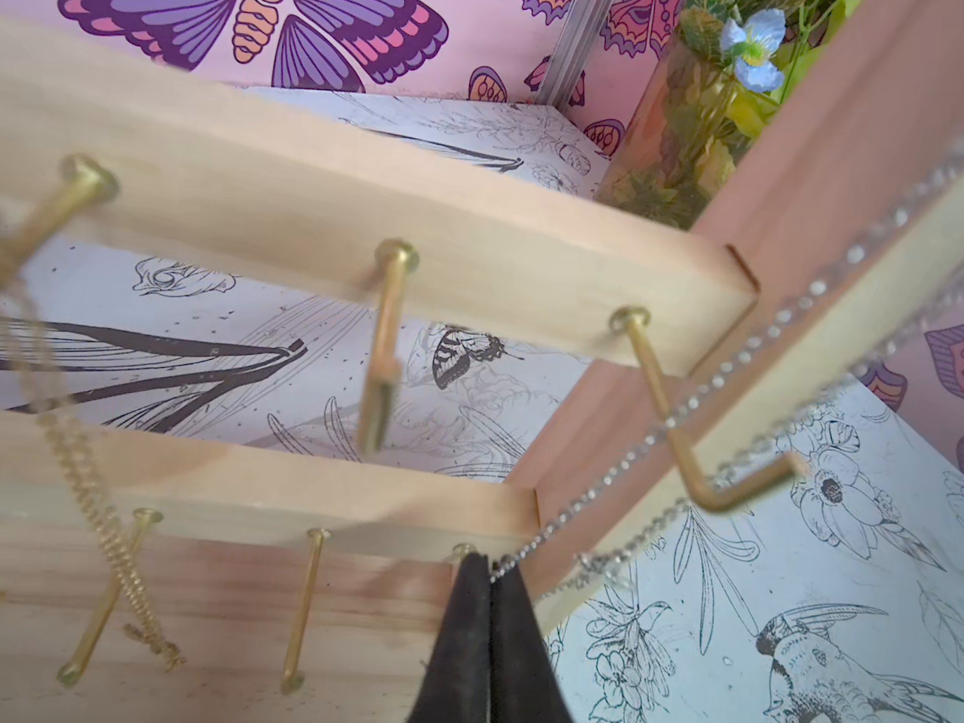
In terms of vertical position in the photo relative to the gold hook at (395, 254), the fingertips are further down.
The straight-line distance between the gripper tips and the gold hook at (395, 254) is 2.6 inches.
